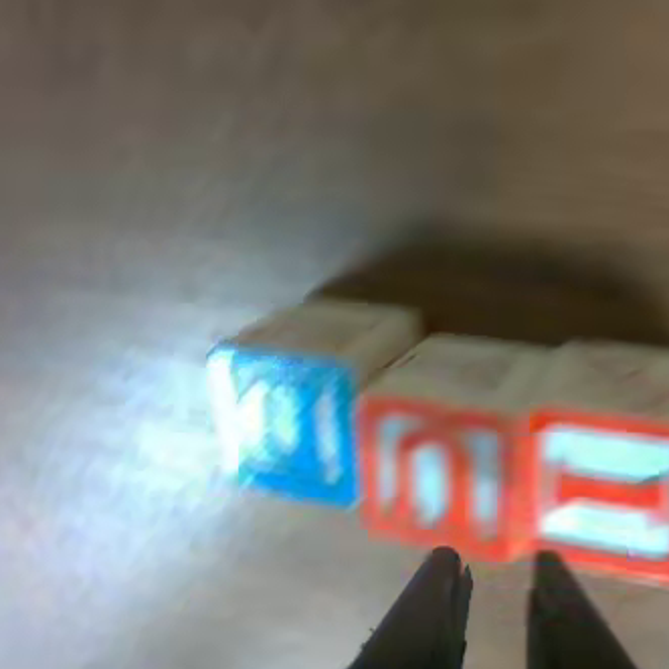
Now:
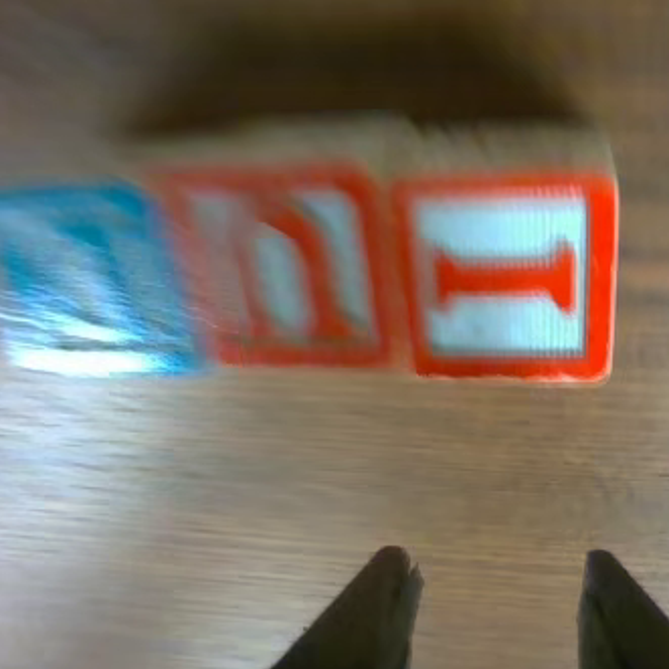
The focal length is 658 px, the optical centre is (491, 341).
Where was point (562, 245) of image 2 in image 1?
[663, 476]
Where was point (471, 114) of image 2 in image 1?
[605, 328]
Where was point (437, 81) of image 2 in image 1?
[580, 300]
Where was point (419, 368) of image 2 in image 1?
[533, 547]
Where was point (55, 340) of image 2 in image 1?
[254, 467]
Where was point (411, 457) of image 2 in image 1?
[510, 589]
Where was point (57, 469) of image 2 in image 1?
[217, 536]
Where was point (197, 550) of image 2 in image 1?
[314, 626]
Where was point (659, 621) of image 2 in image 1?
on the gripper
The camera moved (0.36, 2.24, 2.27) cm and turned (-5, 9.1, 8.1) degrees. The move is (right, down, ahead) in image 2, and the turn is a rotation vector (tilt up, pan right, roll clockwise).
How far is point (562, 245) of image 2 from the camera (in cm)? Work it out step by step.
Match in image 1: (663, 476)
Lens distortion: small
With the camera's turn undone = (663, 476) rotated by (5, -9.1, -8.1) degrees = (566, 397)
Disparity in y = 397 - 245 = 152 px
Pixels from centre = 397 - 341 = 56 px
Depth = (focal length * move down - pixels from centre * move ahead) / disparity = (658 * 2.24 - 56 * 2.27) / 152 = (1473.92 - 127.12) / 152 = 1346.8 / 152 = 8.9 cm
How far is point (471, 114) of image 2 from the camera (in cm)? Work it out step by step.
Match in image 1: (605, 328)
Lens distortion: small
With the camera's turn undone = (605, 328) rotated by (5, -9.1, -8.1) degrees = (493, 262)
Disparity in y = 262 - 114 = 148 px
Pixels from centre = 262 - 341 = -79 px
Depth = (focal length * move down - pixels from centre * move ahead) / disparity = (658 * 2.24 - (-79) * 2.27) / 148 = (1473.92 - (-179.33)) / 148 = 1653.25 / 148 = 11.2 cm
